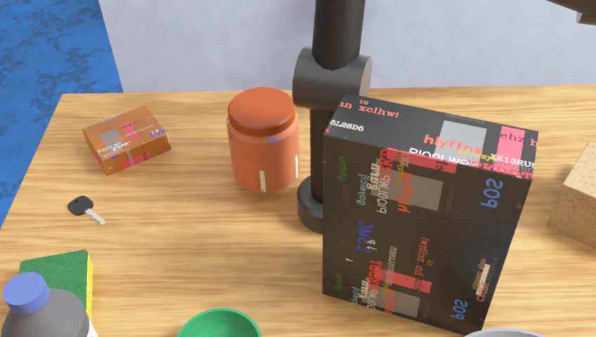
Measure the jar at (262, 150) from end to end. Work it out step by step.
Physical size ≈ 12.3 cm
Endpoints: (261, 87), (264, 191)
Apparent size = √((264 - 261)² + (191 - 87)²) = 104 px
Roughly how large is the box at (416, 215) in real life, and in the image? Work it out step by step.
Physical size ≈ 15.8 cm
Endpoints: (323, 197), (513, 235)
Apparent size = √((513 - 323)² + (235 - 197)²) = 194 px
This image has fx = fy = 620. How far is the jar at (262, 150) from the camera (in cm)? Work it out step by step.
Distance = focal length · physical size / apparent size = 620 · 12.3 / 104 = 73.3 cm
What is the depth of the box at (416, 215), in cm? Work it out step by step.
Distance = focal length · physical size / apparent size = 620 · 15.8 / 194 = 50.5 cm
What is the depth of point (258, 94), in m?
0.715
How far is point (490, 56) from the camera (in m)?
1.177
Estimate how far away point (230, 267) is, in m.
0.664
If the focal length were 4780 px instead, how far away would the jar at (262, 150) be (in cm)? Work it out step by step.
Distance = focal length · physical size / apparent size = 4780 · 12.3 / 104 = 565.3 cm
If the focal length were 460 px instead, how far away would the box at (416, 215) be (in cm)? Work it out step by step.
Distance = focal length · physical size / apparent size = 460 · 15.8 / 194 = 37.5 cm
